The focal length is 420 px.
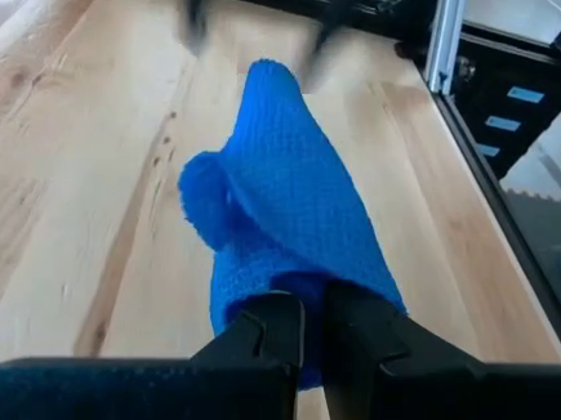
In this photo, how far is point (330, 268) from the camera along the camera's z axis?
0.089m

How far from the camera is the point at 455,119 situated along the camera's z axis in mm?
375

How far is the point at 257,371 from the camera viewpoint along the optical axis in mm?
35

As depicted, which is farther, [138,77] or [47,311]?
[138,77]

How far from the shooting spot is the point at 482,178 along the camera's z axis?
320 millimetres

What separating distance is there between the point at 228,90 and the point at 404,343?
277 millimetres

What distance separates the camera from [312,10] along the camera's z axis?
45.2cm

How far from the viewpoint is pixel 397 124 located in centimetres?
34.6

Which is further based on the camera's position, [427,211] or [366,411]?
[427,211]

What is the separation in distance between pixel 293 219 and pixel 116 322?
0.109m

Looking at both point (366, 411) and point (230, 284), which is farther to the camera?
point (230, 284)

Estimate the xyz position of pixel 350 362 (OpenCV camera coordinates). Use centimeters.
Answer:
(1.2, 2.6, 7.1)

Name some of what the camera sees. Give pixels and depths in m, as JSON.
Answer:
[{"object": "bandage", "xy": [285, 202], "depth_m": 0.102}]

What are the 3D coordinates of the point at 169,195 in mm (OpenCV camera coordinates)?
(-60, -8, 224)

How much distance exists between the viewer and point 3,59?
26.3 centimetres

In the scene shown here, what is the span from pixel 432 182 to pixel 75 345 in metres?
0.246

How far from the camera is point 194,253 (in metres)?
0.203

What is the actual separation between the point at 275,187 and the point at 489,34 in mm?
512
